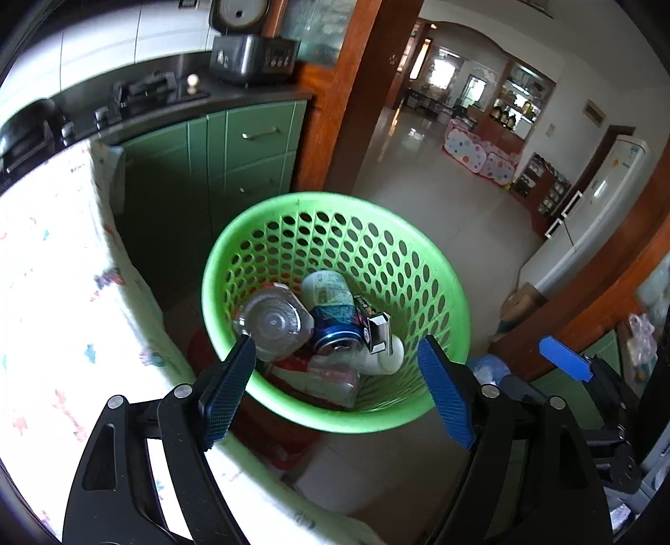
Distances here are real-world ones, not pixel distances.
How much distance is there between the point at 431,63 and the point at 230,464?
5.976 metres

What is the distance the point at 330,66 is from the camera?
71.2 cm

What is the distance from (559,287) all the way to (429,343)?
1.677 m

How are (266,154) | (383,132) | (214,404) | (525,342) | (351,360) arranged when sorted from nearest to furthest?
(214,404) < (351,360) < (266,154) < (525,342) < (383,132)

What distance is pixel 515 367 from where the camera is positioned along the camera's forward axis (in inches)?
34.54

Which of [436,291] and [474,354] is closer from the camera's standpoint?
[436,291]

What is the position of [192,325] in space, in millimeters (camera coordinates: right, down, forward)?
(-578, 218, 898)

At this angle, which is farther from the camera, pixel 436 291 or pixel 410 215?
pixel 410 215

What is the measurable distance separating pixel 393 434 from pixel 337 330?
813mm

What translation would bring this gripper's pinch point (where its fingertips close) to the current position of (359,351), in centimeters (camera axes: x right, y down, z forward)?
(2.6, 6.0, 16.4)

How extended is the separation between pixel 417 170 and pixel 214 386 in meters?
2.709

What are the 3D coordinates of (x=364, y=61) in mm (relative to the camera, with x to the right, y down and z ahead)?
(90, -687, 640)

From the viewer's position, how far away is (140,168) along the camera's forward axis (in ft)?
1.531

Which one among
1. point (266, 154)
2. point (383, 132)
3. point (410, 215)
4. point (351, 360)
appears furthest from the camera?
point (383, 132)

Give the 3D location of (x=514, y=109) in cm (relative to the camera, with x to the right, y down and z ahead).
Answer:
(297.8, -271.2, 294.0)

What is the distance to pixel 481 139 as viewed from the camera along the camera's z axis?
3140 mm

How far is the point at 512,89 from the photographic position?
2770 millimetres

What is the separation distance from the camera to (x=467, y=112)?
376.7 cm

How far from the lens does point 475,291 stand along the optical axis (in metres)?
1.463

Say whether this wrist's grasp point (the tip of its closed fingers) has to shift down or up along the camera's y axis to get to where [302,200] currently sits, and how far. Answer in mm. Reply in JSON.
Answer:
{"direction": "up", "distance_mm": 120}

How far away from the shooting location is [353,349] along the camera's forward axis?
293mm

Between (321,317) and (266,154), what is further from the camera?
(266,154)

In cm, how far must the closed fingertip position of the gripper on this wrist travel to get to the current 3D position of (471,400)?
7.7

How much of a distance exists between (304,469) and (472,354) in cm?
96.8

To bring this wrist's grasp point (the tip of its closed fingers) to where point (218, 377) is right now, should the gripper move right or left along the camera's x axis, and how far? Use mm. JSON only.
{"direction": "left", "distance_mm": 40}

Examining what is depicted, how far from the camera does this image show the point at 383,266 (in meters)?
0.364

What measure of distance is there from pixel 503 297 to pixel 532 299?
1.183 feet
